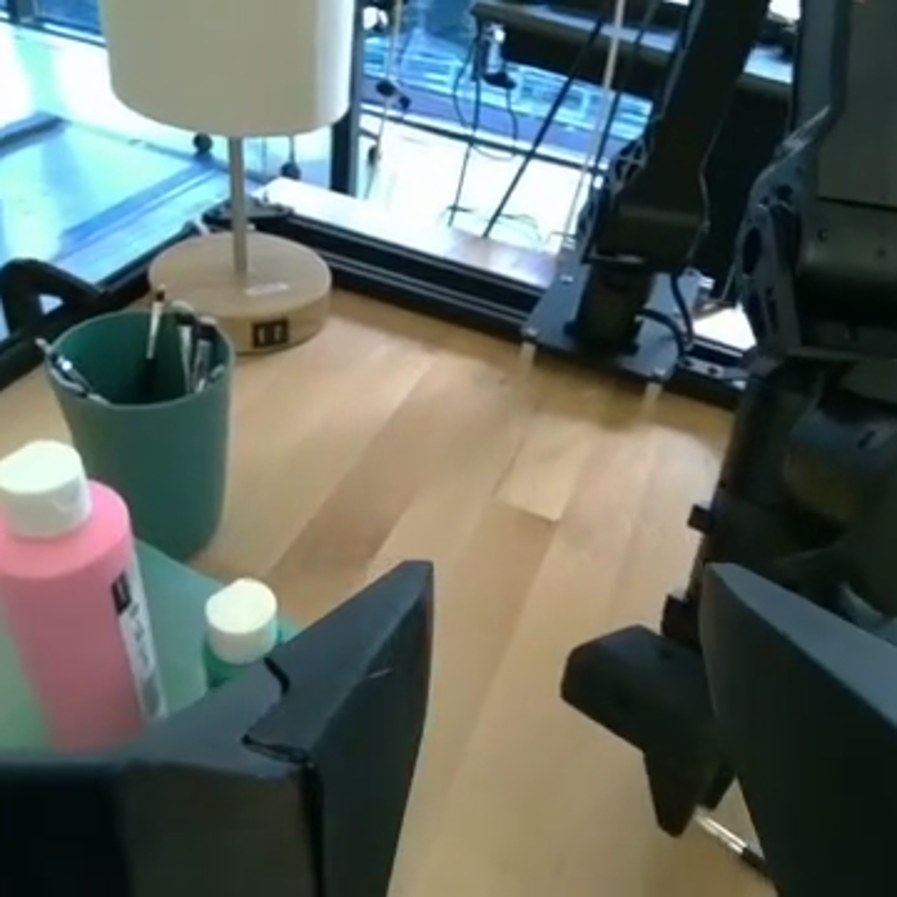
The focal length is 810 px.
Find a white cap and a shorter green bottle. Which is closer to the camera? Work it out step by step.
White cap: pixel (38, 477), depth ≈ 26.7 cm
Shorter green bottle: pixel (247, 631), depth ≈ 31.1 cm
Compare the depths: 26.7 < 31.1
Answer: white cap
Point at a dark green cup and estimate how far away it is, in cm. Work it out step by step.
Pixel: (148, 427)
Opposite edges: (72, 430), (228, 439)
Span in pixels = √((228 − 72)² + (439 − 430)²) = 156 px
Actual span ≈ 7.4 cm
Distance from the camera = focal length × actual span ÷ span in pixels = 810 × 7.4 ÷ 156 = 38.4 cm
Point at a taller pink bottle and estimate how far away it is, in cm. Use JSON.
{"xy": [53, 536], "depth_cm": 27.7}
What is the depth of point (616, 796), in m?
0.39
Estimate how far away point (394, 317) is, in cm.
69.0
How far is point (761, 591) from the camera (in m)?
0.09
